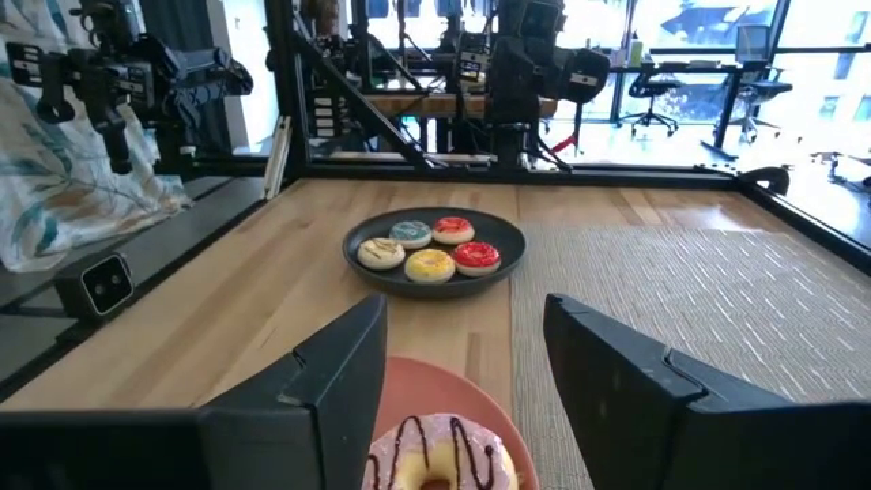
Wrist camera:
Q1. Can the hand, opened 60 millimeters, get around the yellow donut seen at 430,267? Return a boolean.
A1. true

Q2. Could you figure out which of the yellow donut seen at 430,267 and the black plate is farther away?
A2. the black plate

